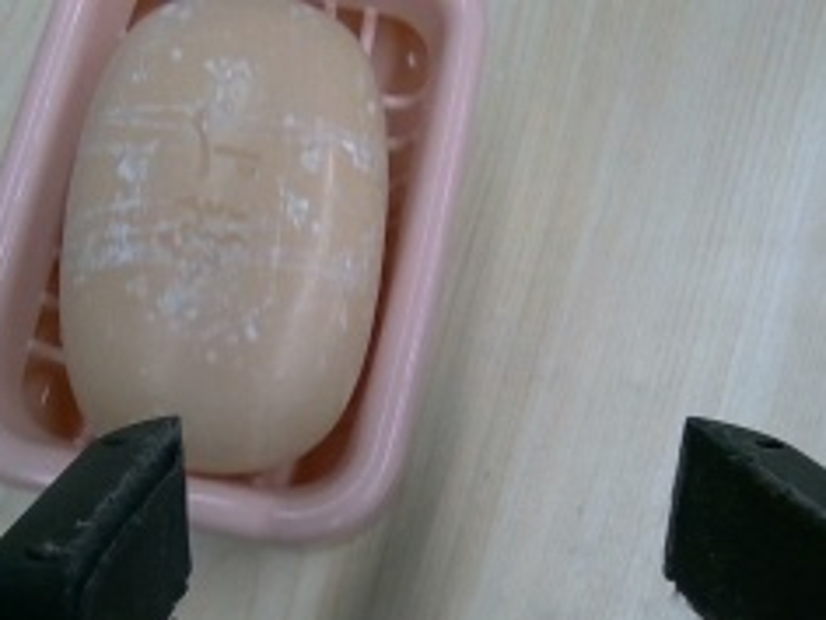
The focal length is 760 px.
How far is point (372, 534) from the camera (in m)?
0.164
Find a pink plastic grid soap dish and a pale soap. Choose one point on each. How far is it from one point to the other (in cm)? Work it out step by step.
Pink plastic grid soap dish: pixel (12, 411), depth: about 14.1 cm
Pale soap: pixel (222, 253), depth: about 12.6 cm
Offset across the image: about 4.9 cm
Depth offset = 14.1 - 12.6 = 1.5 cm
Distance = sqrt(offset across the image^2 + depth offset^2) = sqrt(4.9^2 + 1.5^2) = 5.1 cm
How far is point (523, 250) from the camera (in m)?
0.174
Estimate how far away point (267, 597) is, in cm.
16.2
